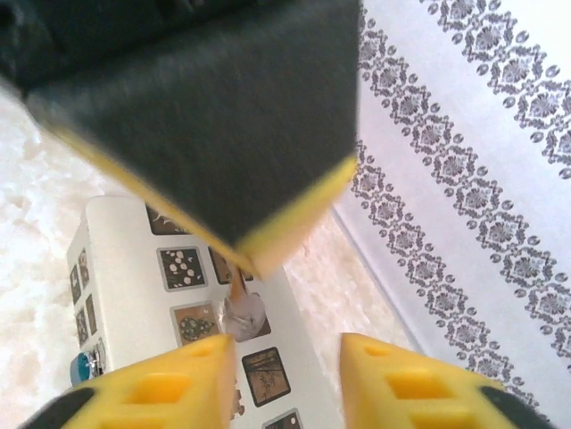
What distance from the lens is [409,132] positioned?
1.873 ft

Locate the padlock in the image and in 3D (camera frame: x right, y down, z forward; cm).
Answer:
(82, 365), at (-15.0, 10.8, 25.7)

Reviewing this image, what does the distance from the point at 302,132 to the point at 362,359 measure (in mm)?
50

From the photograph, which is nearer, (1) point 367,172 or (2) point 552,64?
(2) point 552,64

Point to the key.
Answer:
(242, 310)

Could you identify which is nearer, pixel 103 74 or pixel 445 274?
pixel 103 74

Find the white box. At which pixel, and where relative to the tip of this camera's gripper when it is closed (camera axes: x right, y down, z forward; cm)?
(125, 304), offset (-11.6, 2.6, 15.8)

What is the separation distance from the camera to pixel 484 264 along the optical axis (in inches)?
21.14

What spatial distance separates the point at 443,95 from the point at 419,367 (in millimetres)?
551

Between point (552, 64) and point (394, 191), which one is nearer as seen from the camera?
point (552, 64)

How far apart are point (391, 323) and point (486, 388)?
21.58 inches

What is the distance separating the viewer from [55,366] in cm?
27.5

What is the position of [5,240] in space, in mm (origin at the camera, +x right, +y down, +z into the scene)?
(-240, 19, 298)

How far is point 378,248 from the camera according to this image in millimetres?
636

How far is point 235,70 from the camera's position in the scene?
53 millimetres

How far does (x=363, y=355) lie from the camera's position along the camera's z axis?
0.078m

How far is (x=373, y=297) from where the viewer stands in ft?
1.915

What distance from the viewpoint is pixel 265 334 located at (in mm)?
309

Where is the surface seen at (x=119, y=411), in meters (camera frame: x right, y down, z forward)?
(-0.028, 0.032, 0.058)

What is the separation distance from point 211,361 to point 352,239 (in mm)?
594
